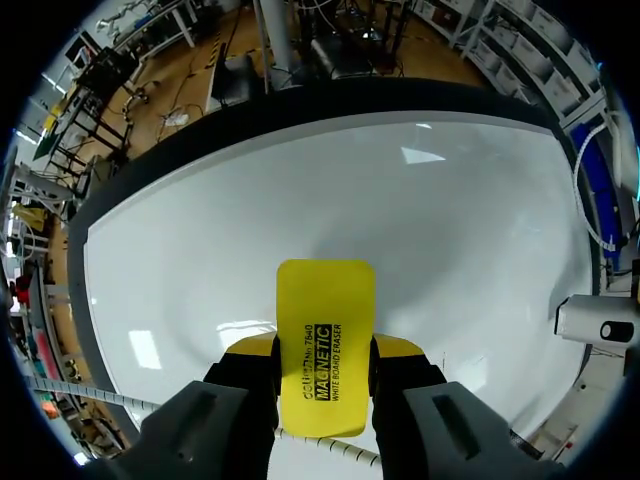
(1) which is deeper the point at (171, 244) or the point at (358, 390)
Solution: point at (171, 244)
(2) Which is farther from the spot the photo was taken from, the point at (341, 374) or the point at (501, 184)?
Solution: point at (501, 184)
(3) So how far away from us is the eraser at (325, 345) in this picture in cm? Just the number.
Solution: 8.8
(4) Checking: how far is the point at (353, 419) from my camera right now in cm? Just the number.
Solution: 8.0
(5) Quick one: the point at (378, 348) nearer the lens than the point at (199, 272)? Return a boolean.
Solution: true
(6) How far apart, point to point, are the point at (358, 390) and the point at (199, 272) in cm? Just the number.
Solution: 15.2
